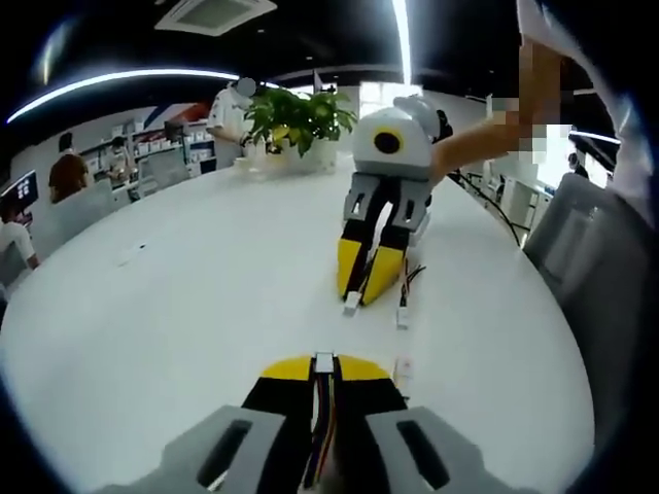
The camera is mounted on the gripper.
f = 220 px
Which one is more distant from the lens: the point at (481, 288) or the point at (176, 124)?
1. the point at (481, 288)
2. the point at (176, 124)
-> 2
Which one is more distant from the lens: the point at (355, 330) or the point at (253, 359)?
1. the point at (355, 330)
2. the point at (253, 359)
-> 1
Which one is more distant from the lens: the point at (184, 131) or the point at (368, 92)?
1. the point at (184, 131)
2. the point at (368, 92)
-> 2
Estimate depth: the point at (478, 179).
1. 3.98 metres
2. 6.52 metres
3. 2.43 metres
4. 10.67 metres
-> 1
